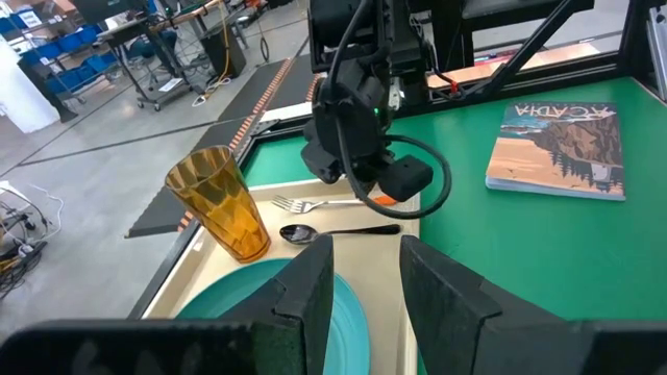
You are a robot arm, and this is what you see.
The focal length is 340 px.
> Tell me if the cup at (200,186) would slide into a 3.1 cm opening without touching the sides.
no
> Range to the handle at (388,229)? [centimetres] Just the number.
46.7
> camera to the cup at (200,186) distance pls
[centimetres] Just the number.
41.7
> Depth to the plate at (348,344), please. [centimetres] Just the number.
34.7
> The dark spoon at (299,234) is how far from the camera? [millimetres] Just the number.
502
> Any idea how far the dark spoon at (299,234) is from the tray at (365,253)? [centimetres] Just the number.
10.7
